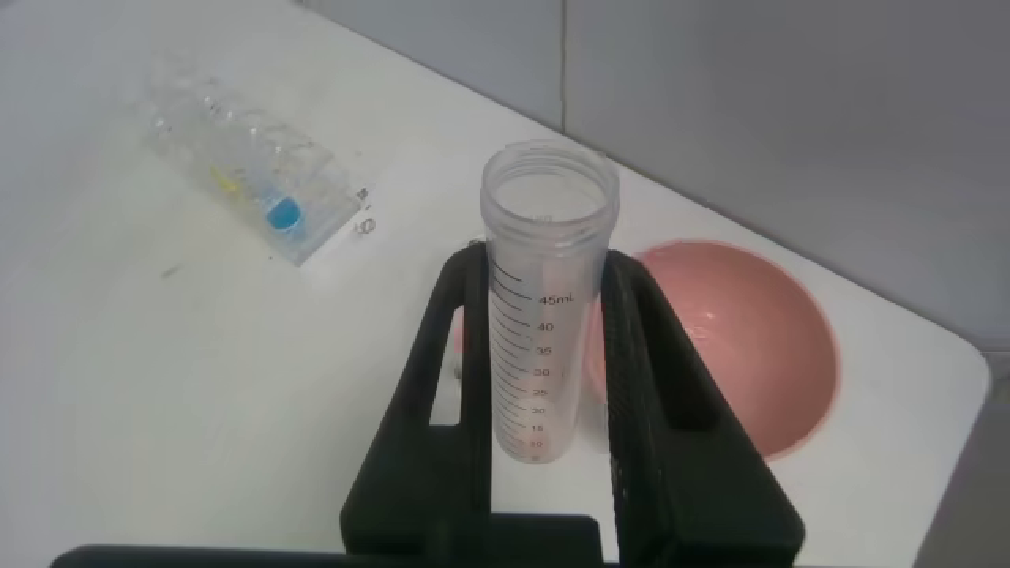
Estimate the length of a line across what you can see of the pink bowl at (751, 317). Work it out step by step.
Actual size ≈ 13.3 cm
Edges: (703, 241), (817, 426)
Size in the image = √((817 - 703)² + (426 - 241)²) = 217 px
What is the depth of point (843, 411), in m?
0.358
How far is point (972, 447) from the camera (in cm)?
34.3
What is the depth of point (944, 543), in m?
0.317
